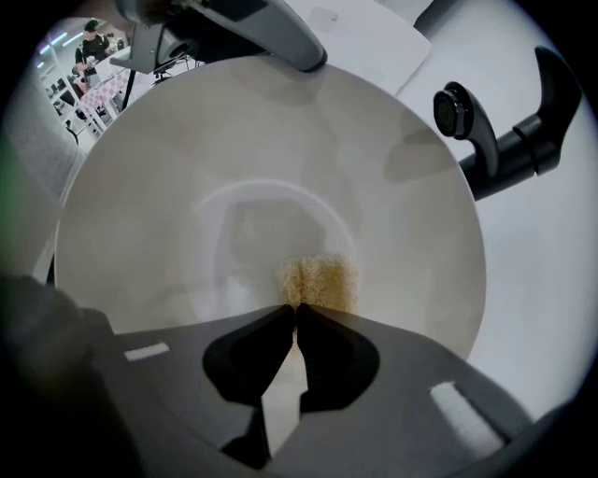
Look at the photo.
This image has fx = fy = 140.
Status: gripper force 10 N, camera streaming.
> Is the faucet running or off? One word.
Off
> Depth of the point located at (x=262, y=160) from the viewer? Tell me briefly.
Estimated at 9.8 cm.
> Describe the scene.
A gripper with black fingertips reaches into a large, round, pale basin or bowl, where there is a tan, rough-textured sponge-like item. A black faucet stands on a white surface to the right, and part of another grey and black device is at the top. In the upper left background, a person in dark clothes and a cap is near a table with a pink and white cloth.
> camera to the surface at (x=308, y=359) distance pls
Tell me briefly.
Roughly 8.5 cm from the viewpoint.
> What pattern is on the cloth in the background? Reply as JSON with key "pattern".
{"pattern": "checkered"}
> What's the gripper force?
10 N
